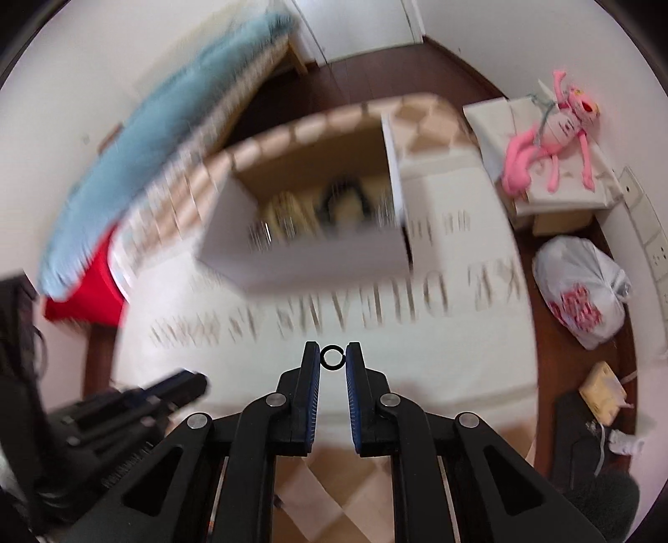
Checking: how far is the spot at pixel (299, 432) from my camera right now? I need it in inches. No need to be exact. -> 3 in
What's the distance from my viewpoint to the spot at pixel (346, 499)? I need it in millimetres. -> 146 mm
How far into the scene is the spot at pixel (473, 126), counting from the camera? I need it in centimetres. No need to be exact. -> 57 cm
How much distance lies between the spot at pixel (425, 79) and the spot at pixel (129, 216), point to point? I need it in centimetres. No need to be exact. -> 156 cm
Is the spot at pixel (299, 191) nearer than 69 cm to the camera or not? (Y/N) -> Y
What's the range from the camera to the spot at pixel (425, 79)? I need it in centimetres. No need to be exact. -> 105 cm
